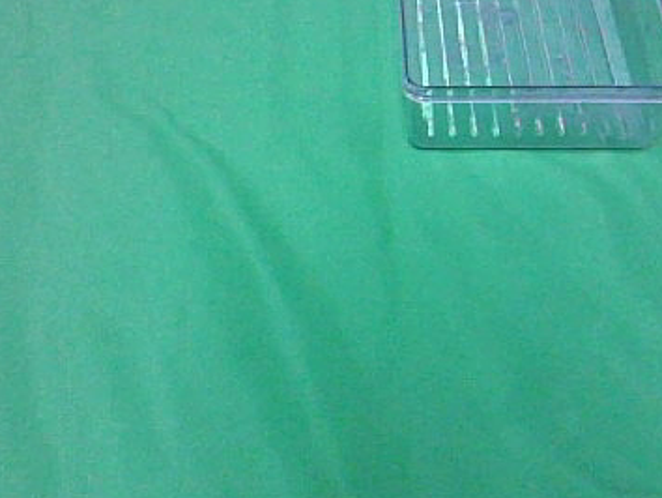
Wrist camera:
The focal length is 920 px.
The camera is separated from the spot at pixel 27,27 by 20 inches.
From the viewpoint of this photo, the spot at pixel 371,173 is 18 inches away.
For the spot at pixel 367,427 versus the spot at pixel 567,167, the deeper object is the spot at pixel 567,167.
